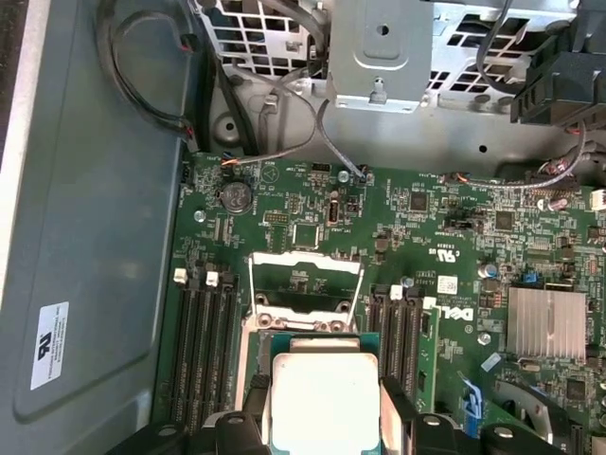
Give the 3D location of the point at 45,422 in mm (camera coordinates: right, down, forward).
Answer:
(-100, 73, 143)

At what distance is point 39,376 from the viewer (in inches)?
5.37

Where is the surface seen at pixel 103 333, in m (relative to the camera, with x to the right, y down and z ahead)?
(-0.096, 0.049, 0.179)

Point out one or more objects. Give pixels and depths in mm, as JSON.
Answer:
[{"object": "thin metal cpu cover", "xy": [305, 259], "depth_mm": 243}, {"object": "finned heatsink", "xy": [548, 323], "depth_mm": 234}]

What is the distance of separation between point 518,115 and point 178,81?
0.208m

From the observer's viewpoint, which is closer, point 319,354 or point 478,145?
point 319,354

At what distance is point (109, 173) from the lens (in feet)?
0.562

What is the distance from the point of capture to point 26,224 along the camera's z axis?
0.122m

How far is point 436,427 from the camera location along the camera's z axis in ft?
0.336

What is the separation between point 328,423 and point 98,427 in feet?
0.396

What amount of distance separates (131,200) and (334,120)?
15.4 centimetres

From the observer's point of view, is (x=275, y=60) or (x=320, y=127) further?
(x=275, y=60)

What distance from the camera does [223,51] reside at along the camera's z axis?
9.57 inches

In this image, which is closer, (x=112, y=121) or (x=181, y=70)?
(x=112, y=121)

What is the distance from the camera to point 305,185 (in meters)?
0.256

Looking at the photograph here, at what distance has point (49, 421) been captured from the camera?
145mm

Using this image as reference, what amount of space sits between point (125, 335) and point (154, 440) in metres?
0.121

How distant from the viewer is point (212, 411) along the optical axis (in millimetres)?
239
